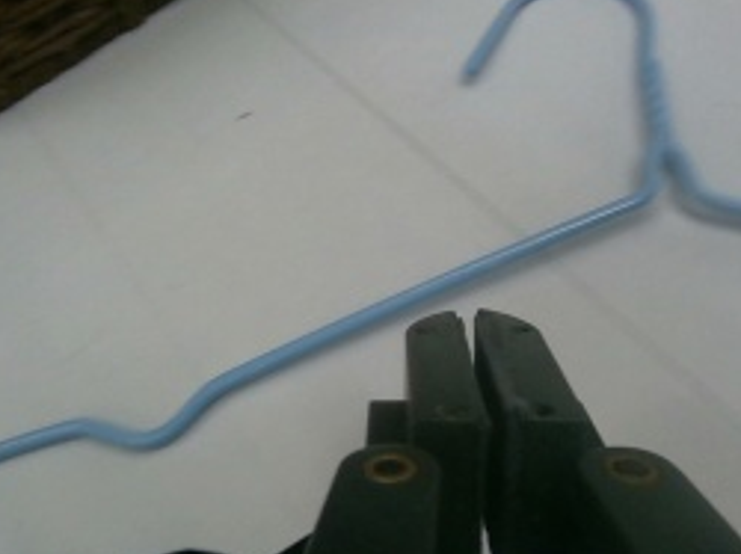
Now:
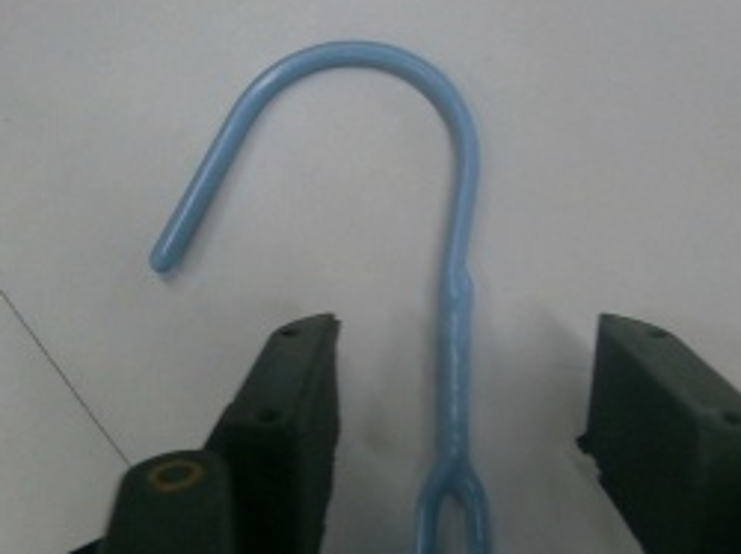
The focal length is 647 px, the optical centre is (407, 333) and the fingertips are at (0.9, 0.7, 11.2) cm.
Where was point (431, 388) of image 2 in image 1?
[638, 93]
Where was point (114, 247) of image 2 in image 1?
[435, 75]
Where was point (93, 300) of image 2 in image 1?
[424, 99]
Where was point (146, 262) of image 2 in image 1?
[457, 77]
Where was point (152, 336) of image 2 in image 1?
[462, 112]
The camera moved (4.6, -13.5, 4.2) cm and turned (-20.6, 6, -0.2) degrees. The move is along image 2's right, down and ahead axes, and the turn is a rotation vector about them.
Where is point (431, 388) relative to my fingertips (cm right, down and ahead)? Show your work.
Match in image 1: (638, 93)
Lens distortion: small
Corrected for the turn = (638, 93) rotated by (20.6, -6, 0.2) degrees = (609, -211)
Shift in y = -211 − 388 = -599 px
Pixels from centre = -211 − 333 = -544 px
Depth = (focal length × move down − pixels from centre × move ahead) ÷ shift = (647 × (-13.5) − (-544) × 4.2) ÷ (-599) = (-8734.5 − (-2284.8)) ÷ (-599) = -6449.7 ÷ (-599) = 10.8 cm
Right of the camera = (x − centre x) × depth ÷ focal length = (431 − 407) × 10.8 ÷ 647 = 0.4 cm
Down from the camera = (y − centre y) × depth ÷ focal length = (388 − 333) × 10.8 ÷ 647 = 0.9 cm
Offset = (right, down, depth) − fingertips = (0.4, 0.9, 10.8) − (0.9, 0.7, 11.2) = (-0.5, 0.2, -0.4) cm
Would the fingertips close on that exact spot? yes
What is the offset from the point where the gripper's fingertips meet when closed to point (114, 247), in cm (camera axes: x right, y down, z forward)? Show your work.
Match in image 1: (435, 75)
Lens distortion: small
Corrected for the turn = (435, 75) rotated by (20.6, -6, 0.2) degrees = (366, -257)
Shift in y = -257 − 247 = -504 px
Pixels from centre = -257 − 333 = -590 px
Depth = (focal length × move down − pixels from centre × move ahead) ÷ shift = (647 × (-13.5) − (-590) × 4.2) ÷ (-504) = (-8734.5 − (-2478)) ÷ (-504) = -6256.5 ÷ (-504) = 12.4 cm
Right of the camera = (x − centre x) × depth ÷ focal length = (114 − 407) × 12.4 ÷ 647 = -5.6 cm
Down from the camera = (y − centre y) × depth ÷ focal length = (247 − 333) × 12.4 ÷ 647 = -1.6 cm
Offset = (right, down, depth) − fingertips = (-5.6, -1.6, 12.4) − (0.9, 0.7, 11.2) = (-6.5, -2.3, 1.2) cm
Would the fingertips close on that exact spot? no
